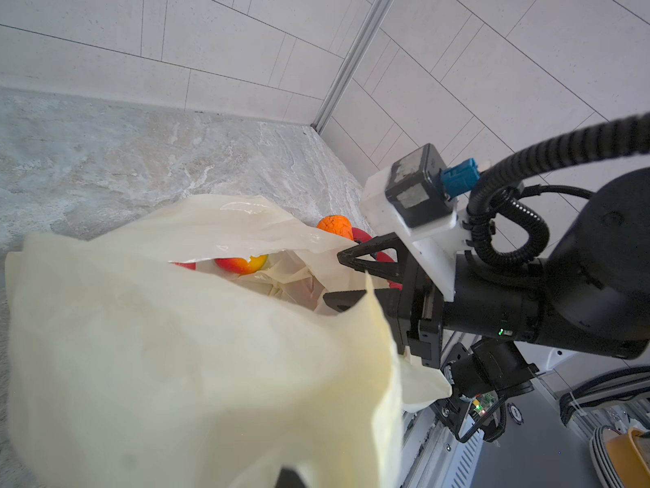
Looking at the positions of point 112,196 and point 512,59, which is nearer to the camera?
point 112,196

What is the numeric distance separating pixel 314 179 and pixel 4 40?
552 mm

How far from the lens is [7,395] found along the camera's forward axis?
216 mm

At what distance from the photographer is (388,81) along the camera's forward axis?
0.833 m

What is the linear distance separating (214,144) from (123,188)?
22.1 cm

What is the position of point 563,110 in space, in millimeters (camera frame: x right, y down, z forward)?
(508, -267, 616)

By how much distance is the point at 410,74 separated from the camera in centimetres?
79.2

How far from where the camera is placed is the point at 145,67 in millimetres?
530

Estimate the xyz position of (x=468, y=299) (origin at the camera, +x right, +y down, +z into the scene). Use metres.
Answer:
(0.099, 0.036, 0.192)

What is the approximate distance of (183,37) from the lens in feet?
1.766

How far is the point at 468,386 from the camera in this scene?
48.7 cm

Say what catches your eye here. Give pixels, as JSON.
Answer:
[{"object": "red-and-yellow peach", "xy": [239, 264]}]

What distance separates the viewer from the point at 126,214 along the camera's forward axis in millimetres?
374

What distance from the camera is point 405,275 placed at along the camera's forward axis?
0.217 m

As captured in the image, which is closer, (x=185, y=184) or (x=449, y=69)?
(x=185, y=184)

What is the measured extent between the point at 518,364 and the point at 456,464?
0.176 m

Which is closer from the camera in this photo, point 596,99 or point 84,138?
point 84,138
